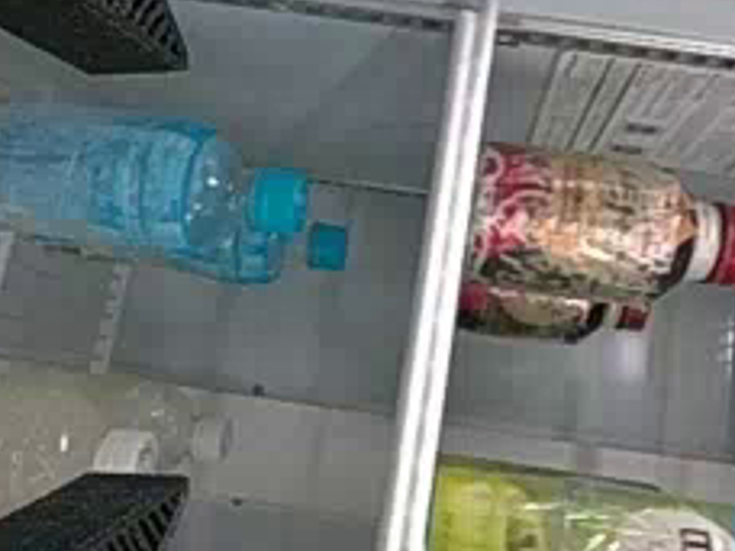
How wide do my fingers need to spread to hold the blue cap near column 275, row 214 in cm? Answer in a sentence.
Width-wise, the blue cap near column 275, row 214 comes in at 2.6 cm.
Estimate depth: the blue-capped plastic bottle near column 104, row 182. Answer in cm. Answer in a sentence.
The blue-capped plastic bottle near column 104, row 182 appears at a camera distance of 30.7 cm.
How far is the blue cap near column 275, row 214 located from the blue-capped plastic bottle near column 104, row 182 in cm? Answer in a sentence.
The distance separating the blue cap near column 275, row 214 and the blue-capped plastic bottle near column 104, row 182 is roughly 7.5 cm.
